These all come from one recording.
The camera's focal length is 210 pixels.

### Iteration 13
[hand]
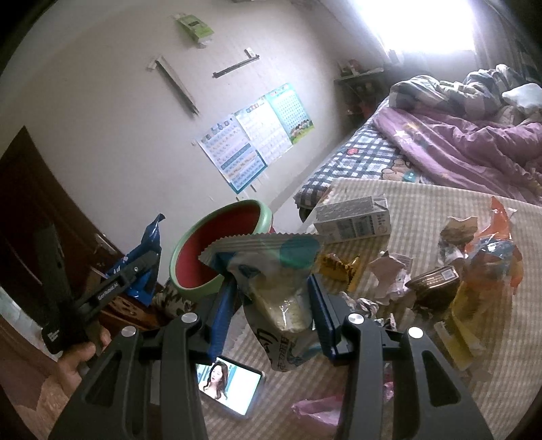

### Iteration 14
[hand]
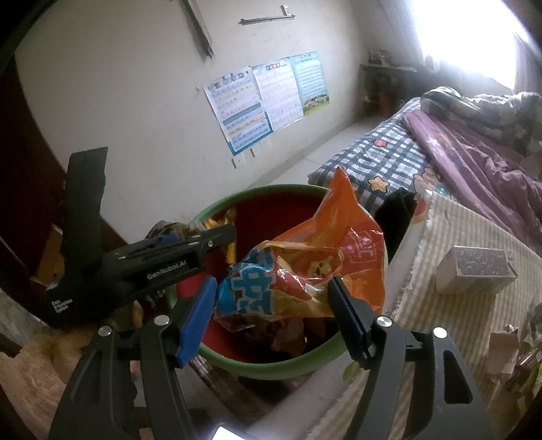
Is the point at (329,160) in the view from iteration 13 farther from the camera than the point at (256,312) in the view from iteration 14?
yep
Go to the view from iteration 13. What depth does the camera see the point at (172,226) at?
54.4 in
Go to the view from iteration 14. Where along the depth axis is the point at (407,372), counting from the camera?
5.2 in
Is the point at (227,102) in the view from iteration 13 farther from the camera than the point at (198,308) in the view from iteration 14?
yep
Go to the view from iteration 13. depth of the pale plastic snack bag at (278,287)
4.1 in
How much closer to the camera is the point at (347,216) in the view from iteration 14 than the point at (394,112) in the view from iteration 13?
37.1 in
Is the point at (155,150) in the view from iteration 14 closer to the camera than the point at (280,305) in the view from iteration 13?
nope
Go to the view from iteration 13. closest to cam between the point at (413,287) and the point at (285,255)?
the point at (285,255)
